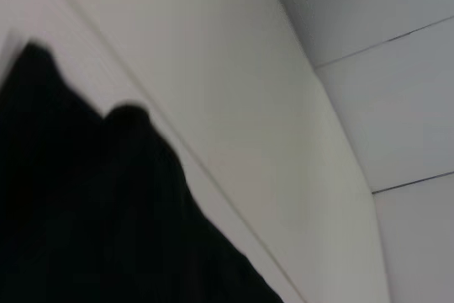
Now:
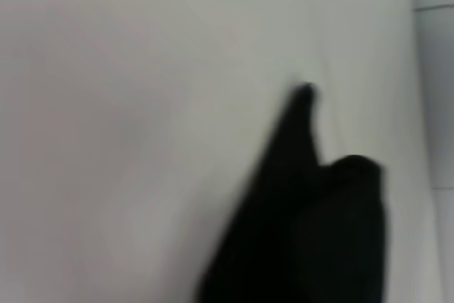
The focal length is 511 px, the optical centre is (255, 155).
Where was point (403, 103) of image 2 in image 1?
out of view
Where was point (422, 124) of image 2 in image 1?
[281, 8]
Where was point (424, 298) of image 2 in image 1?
[332, 176]
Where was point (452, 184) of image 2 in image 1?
[333, 56]
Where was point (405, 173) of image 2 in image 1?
[266, 69]
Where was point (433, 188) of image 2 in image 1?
[316, 66]
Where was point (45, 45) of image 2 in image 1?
out of view
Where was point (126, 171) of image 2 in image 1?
out of view
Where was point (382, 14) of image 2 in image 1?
out of view
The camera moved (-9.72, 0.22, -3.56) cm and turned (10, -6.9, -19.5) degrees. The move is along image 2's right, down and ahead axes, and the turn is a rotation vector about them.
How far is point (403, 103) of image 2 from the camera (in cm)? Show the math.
Match in image 1: out of view, so can't triangulate
Depth ≈ 72.4 cm
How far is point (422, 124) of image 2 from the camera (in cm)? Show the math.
Match in image 1: (281, 8)
Lens distortion: small
Corrected for the turn = (281, 8) rotated by (-10, 6.9, 19.5) degrees = (373, 125)
Disparity in x = 373 - 422 = -49 px
Pixels from centre = 373 - 255 = 118 px
Depth = (focal length · move right - pixels from centre · move ahead) / disparity = (511 · (-9.72) - 118 · (-3.56)) / (-49) = (-4966.92 - (-420.08)) / (-49) = -4546.84 / (-49) = 92.8 cm
